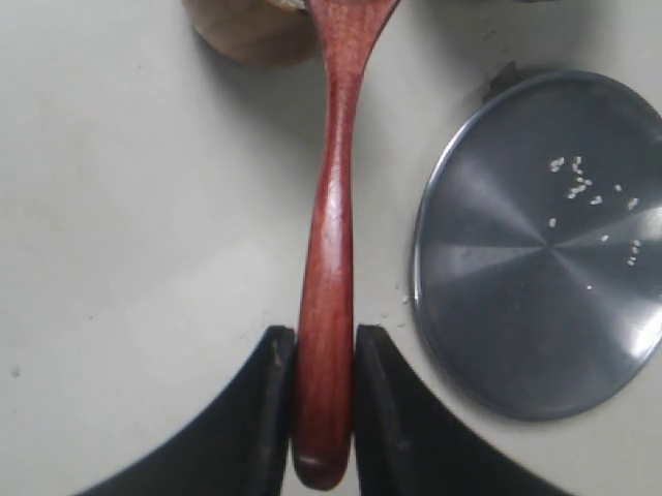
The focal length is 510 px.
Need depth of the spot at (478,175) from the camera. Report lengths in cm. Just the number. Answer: 28.1
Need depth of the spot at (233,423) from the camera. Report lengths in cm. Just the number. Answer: 7.6
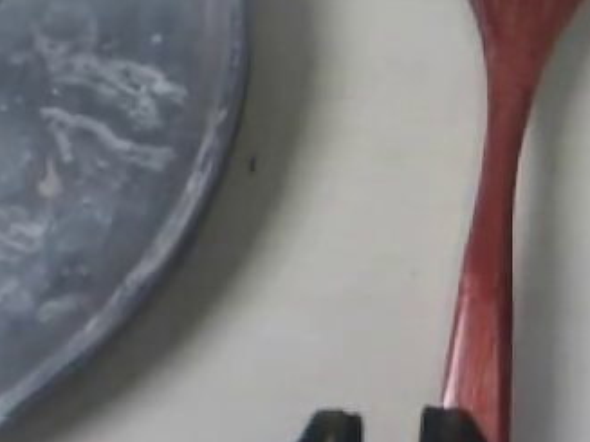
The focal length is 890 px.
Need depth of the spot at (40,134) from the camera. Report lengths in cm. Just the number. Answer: 20.4
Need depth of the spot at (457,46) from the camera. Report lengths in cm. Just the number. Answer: 20.1
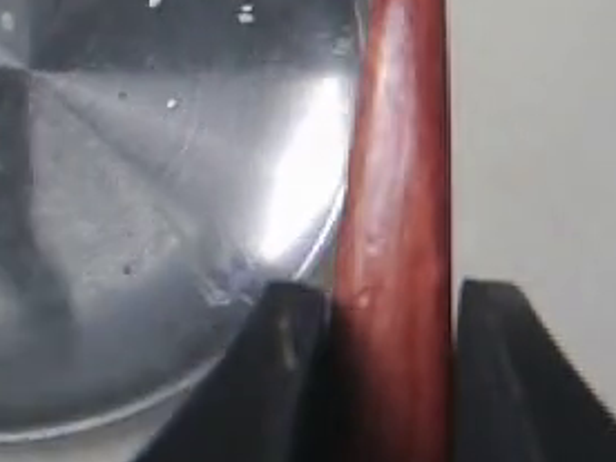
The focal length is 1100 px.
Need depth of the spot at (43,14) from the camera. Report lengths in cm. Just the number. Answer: 31.7
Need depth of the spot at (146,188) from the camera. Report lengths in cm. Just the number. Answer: 32.6
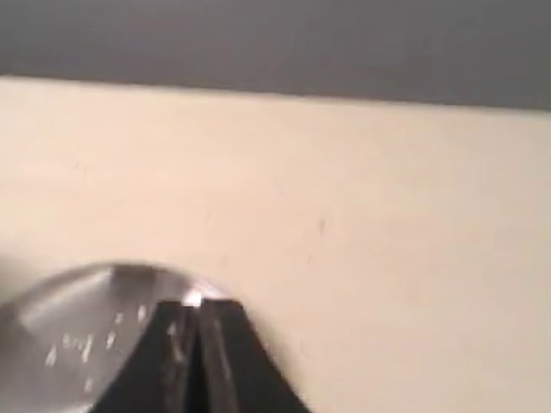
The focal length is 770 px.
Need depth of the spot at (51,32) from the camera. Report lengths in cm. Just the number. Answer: 102.7
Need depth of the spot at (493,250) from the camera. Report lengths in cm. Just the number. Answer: 58.2
